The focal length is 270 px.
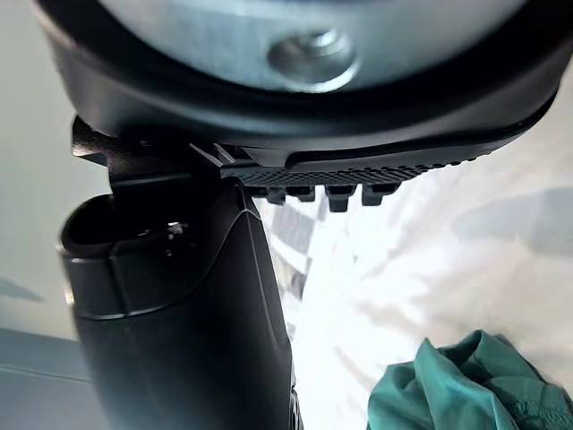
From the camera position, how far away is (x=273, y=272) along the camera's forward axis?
95mm

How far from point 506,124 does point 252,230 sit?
0.069 metres

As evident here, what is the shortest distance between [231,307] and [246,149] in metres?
0.039

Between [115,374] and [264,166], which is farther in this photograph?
[264,166]

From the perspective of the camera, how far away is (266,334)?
7.4 cm

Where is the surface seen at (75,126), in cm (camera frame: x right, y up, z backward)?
(-5.6, 2.4, -7.0)

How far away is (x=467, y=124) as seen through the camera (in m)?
0.062

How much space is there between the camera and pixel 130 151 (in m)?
0.067

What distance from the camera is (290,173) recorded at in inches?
3.33

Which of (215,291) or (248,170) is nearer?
(215,291)

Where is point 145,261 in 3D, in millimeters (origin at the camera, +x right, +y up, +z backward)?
(-25, -7, -46)

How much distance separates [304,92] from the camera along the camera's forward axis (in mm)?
55

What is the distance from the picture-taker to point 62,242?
0.049 m

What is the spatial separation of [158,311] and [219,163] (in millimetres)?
44

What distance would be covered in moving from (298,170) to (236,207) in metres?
0.023

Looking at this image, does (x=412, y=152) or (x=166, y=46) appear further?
(x=412, y=152)

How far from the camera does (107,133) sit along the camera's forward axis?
68 millimetres

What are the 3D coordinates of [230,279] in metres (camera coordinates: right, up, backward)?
(-0.014, -0.013, -0.060)

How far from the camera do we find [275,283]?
0.313 ft

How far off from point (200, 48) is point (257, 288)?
0.055m
